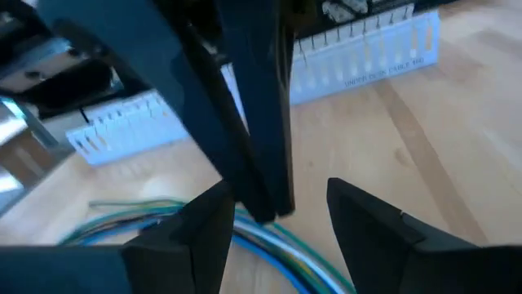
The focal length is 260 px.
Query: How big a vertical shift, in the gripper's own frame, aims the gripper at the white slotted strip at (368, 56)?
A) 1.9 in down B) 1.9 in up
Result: B)
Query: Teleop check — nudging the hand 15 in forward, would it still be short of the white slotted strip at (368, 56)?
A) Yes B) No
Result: B)
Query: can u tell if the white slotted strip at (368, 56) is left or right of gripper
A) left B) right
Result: B)
